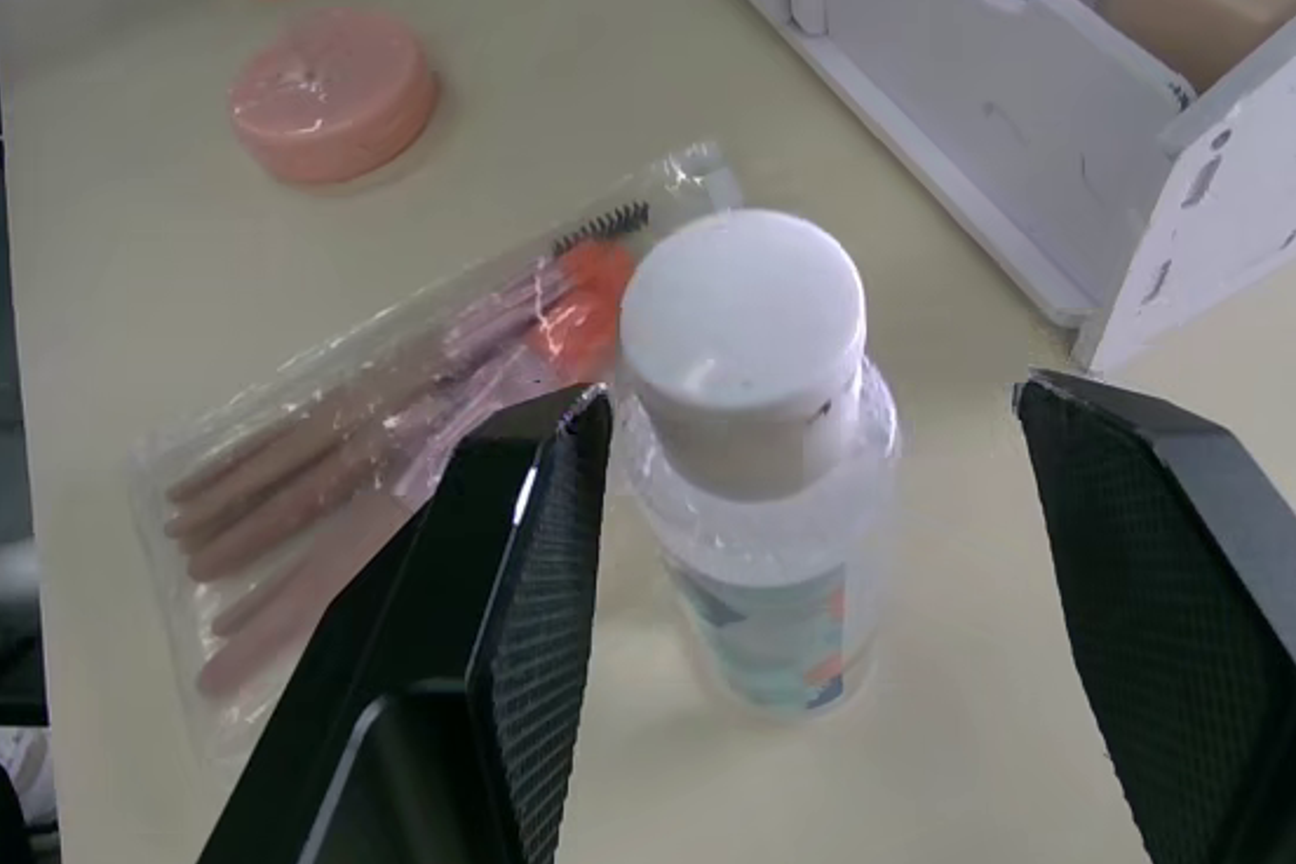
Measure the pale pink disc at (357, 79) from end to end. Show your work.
True size ≈ 5.4 cm
Opposite edges: (259, 160), (412, 35)
Size in pixels = sqrt((412 - 259)^2 + (160 - 35)^2) = 198 px
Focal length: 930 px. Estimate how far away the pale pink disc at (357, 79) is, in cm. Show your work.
Depth = focal length * true size / size in pixels = 930 * 5.4 / 198 = 25.4 cm
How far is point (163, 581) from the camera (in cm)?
18.3
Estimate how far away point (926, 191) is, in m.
0.223
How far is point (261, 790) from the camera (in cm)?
5.8
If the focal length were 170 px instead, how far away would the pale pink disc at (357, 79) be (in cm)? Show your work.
Depth = focal length * true size / size in pixels = 170 * 5.4 / 198 = 4.6 cm
